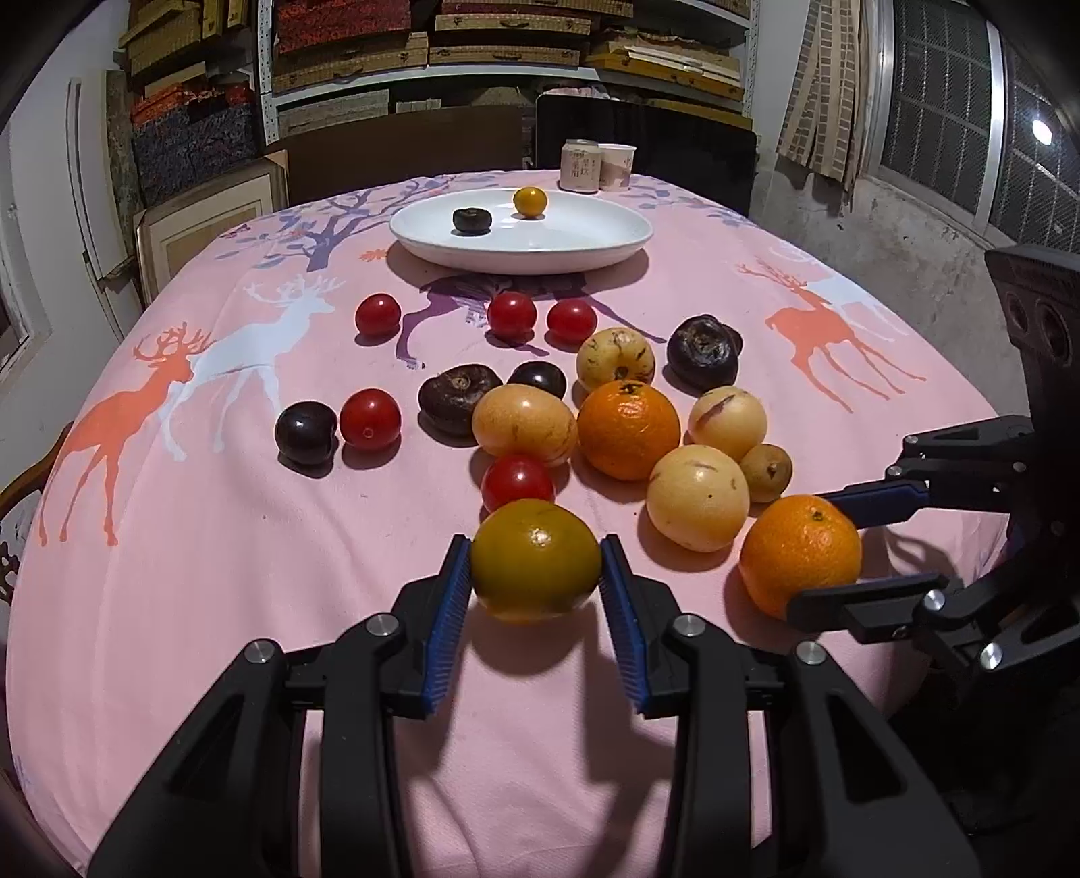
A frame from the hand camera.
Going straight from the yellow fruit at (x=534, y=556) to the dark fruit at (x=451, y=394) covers 11.0 centimeters.
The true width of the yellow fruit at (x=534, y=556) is 3.6 centimeters.
